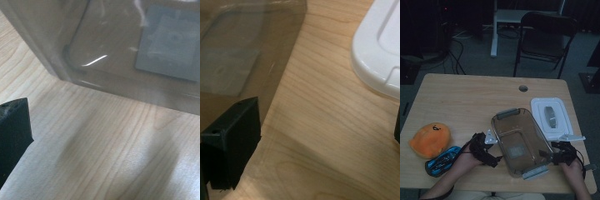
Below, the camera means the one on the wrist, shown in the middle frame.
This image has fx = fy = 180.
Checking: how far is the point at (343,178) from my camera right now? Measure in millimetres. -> 101 mm
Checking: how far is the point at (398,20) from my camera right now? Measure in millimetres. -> 135 mm
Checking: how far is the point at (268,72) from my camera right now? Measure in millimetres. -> 156 mm
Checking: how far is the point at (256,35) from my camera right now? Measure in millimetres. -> 185 mm
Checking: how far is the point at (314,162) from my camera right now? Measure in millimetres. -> 110 mm
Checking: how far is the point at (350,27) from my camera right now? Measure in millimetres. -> 157 mm
